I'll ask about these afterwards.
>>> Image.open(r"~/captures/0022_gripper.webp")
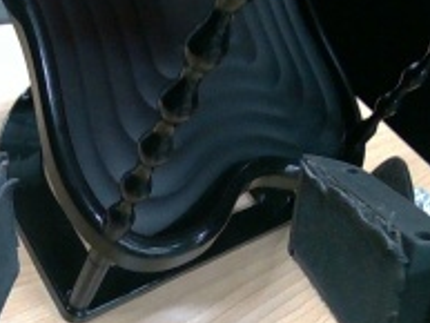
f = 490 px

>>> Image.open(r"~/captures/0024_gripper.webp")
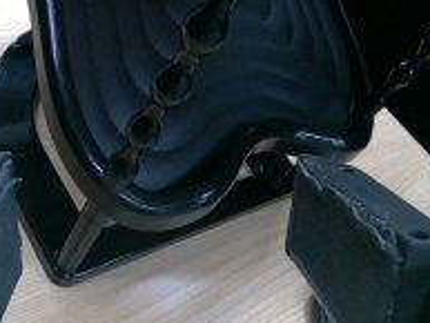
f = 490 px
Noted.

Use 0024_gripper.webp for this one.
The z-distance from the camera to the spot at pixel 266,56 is 36 centimetres.
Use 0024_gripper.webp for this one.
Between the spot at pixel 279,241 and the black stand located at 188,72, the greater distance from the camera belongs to the spot at pixel 279,241.
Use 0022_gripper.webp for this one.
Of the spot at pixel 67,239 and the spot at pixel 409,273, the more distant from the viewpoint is the spot at pixel 67,239.
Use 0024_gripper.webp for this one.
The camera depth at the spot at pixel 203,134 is 31 centimetres.
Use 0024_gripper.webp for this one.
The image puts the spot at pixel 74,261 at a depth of 30 centimetres.
